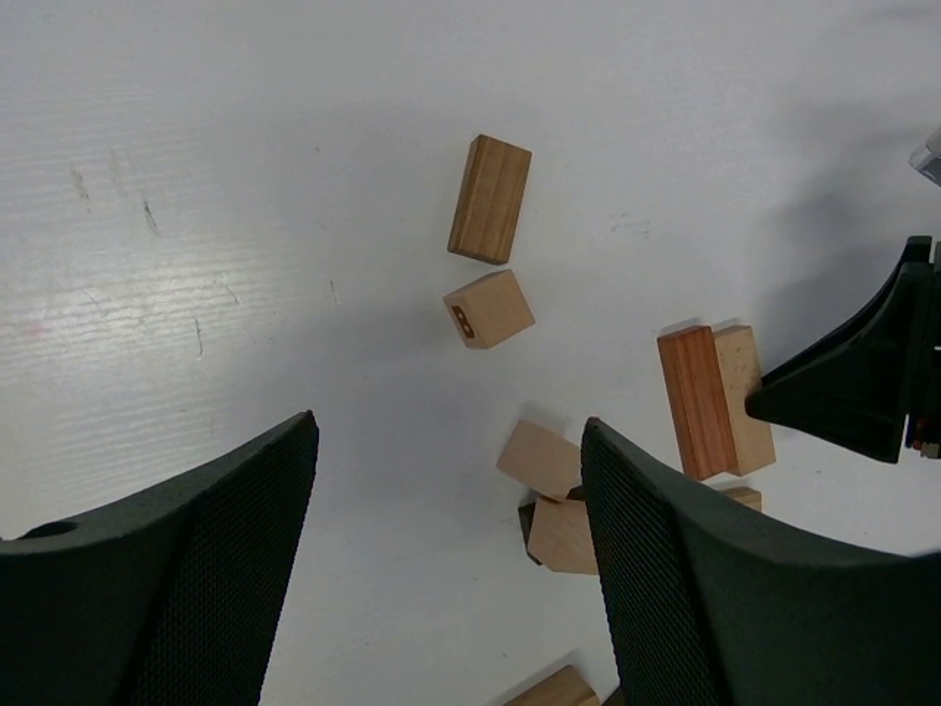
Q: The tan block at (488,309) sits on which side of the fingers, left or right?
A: right
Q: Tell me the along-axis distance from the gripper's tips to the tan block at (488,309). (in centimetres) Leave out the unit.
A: 11.1
